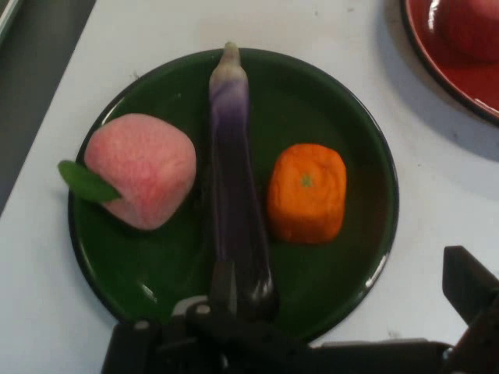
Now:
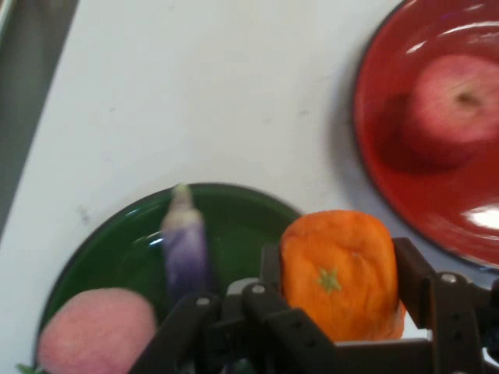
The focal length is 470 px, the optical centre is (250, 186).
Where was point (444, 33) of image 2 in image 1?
out of view
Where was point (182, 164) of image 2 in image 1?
[227, 40]
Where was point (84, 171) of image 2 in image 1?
[134, 36]
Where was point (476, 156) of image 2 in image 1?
out of view
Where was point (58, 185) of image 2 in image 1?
[108, 44]
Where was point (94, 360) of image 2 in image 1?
[143, 165]
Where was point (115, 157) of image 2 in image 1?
[165, 27]
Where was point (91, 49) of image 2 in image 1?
out of view
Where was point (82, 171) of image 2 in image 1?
[132, 35]
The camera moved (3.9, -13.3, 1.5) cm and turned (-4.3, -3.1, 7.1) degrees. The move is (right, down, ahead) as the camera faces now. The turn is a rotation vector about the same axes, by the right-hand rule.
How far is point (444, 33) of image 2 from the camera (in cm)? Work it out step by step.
Match in image 1: out of view, so can't triangulate
Estimated depth ≈ 39.0 cm
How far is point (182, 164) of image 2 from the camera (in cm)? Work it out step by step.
Match in image 1: (227, 40)
Lens distortion: small
Corrected for the turn = (227, 40) rotated by (4.3, 3.1, -7.1) degrees = (232, 3)
Shift in y = 3 − 164 = -161 px
Pixels from centre = 3 − 186 = -183 px
Depth = (focal length × move down − pixels from centre × move ahead) ÷ shift = (470 × (-13.3) − (-183) × 1.5) ÷ (-161) = (-6251 − (-274.5)) ÷ (-161) = -5976.5 ÷ (-161) = 37.1 cm
